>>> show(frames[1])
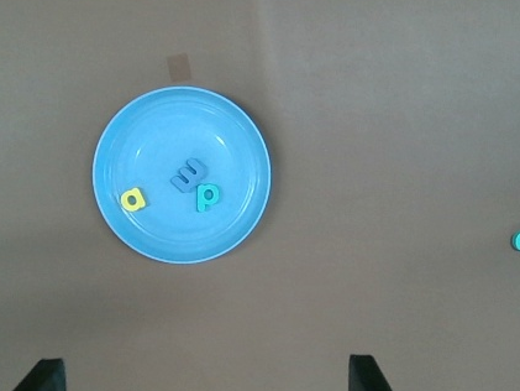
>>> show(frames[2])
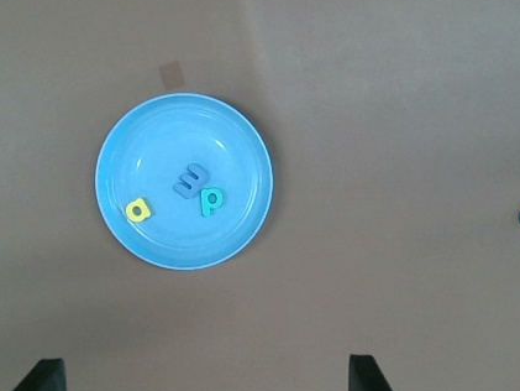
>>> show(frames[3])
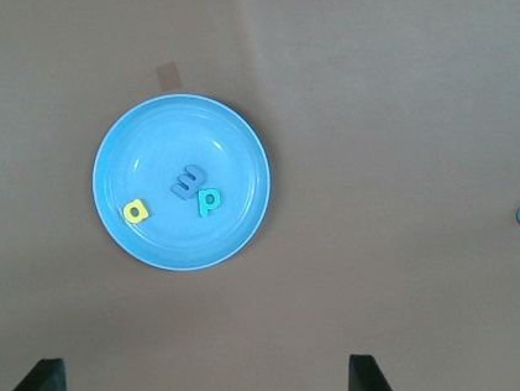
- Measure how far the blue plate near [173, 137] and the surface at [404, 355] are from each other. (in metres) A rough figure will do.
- 0.39m
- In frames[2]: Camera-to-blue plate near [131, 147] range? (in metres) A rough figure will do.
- 0.54m
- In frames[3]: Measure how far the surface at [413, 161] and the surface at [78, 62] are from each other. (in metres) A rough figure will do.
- 0.41m
